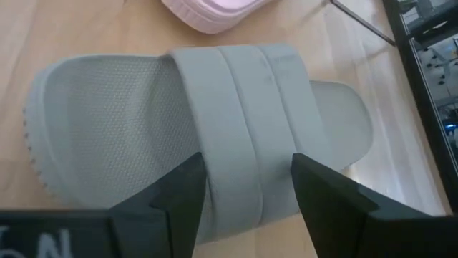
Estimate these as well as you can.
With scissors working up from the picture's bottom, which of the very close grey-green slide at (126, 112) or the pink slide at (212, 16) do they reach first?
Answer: the very close grey-green slide
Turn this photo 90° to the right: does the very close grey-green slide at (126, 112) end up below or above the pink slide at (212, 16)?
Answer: above
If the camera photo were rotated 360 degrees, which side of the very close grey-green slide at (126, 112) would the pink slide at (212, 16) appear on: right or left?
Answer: right
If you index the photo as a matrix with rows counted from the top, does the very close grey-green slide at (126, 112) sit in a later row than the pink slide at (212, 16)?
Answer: yes
